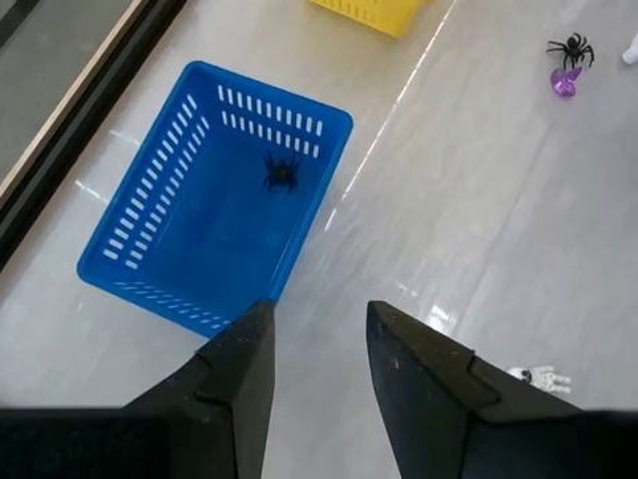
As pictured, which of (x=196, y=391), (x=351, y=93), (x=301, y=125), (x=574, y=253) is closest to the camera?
(x=196, y=391)

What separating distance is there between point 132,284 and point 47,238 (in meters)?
0.091

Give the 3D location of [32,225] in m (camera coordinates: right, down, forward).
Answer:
(-0.210, -0.010, 0.297)

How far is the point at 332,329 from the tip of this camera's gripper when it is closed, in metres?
0.181

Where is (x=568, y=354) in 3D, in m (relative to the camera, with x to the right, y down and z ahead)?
(0.158, 0.074, 0.286)

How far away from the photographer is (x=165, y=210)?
11.43 inches

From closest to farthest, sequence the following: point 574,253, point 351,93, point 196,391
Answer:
point 196,391 → point 574,253 → point 351,93

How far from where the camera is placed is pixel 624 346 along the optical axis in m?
0.288

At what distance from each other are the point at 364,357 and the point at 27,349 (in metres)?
0.229

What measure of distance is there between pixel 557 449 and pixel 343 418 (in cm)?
24.6

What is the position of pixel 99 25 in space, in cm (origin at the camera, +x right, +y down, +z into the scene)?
(-71.6, -69.5, 134.2)

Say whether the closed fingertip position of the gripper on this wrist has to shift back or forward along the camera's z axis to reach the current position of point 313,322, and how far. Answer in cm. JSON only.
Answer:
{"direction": "forward", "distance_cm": 17.8}

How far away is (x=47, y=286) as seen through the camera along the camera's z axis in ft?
0.942

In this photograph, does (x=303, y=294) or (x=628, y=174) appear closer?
(x=303, y=294)

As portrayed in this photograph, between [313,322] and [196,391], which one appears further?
[313,322]

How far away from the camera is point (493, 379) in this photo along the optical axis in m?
0.069

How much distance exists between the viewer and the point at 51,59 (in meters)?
1.314

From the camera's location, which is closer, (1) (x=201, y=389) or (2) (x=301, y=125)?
(1) (x=201, y=389)

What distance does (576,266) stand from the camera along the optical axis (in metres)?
0.301

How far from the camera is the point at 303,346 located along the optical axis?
11.15 inches

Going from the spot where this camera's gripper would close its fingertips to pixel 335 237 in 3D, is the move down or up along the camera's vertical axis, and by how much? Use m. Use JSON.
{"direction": "up", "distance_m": 0.022}

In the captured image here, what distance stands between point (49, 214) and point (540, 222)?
13.76 inches

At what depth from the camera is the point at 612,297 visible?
0.972 feet

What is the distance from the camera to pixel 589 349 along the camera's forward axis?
0.288 meters

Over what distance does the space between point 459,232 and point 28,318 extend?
30.5cm

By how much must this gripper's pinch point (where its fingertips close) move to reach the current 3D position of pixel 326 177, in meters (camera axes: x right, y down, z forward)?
(0.003, -0.056, 0.143)

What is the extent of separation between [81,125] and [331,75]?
7.56 inches
